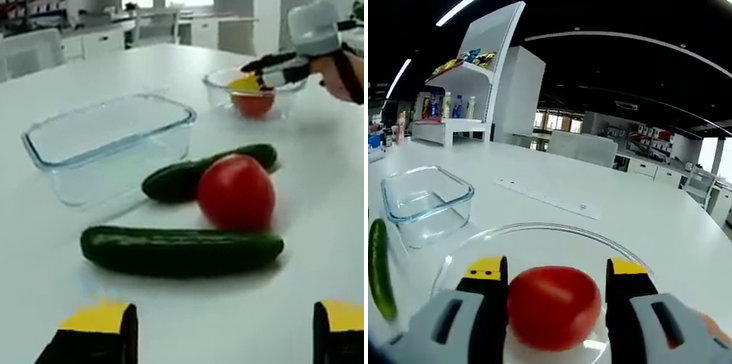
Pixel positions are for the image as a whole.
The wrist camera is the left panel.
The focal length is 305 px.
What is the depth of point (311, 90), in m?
0.663
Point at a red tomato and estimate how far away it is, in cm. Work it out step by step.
Pixel: (236, 192)
Endpoints: (198, 193), (273, 193)
Apparent span = 273 - 198 = 75 px
Physical span: about 6.3 cm
Depth = focal length * physical span / apparent span = 305 * 6.3 / 75 = 25.6 cm
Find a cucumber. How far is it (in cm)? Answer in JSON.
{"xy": [182, 251], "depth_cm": 21.0}
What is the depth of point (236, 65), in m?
0.875
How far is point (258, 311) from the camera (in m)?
0.192
